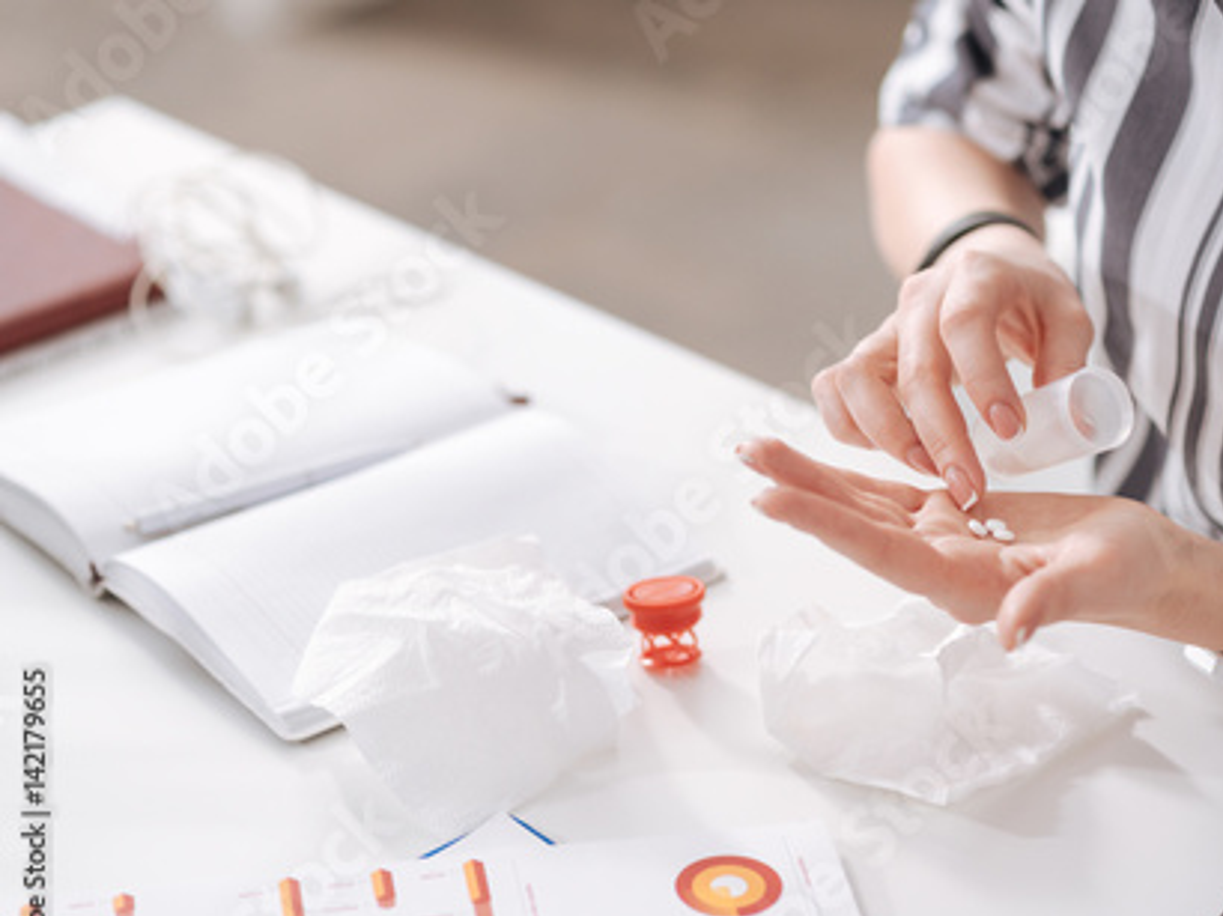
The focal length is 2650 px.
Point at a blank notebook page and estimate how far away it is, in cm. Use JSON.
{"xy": [368, 538], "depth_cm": 109.4}
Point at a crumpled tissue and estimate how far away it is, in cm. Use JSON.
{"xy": [926, 702], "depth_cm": 100.0}
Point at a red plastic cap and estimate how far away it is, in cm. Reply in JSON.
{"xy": [666, 619], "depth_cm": 104.3}
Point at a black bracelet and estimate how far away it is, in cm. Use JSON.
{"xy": [967, 228], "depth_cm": 117.9}
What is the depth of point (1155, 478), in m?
1.23
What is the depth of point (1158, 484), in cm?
122.7
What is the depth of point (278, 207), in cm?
144.8
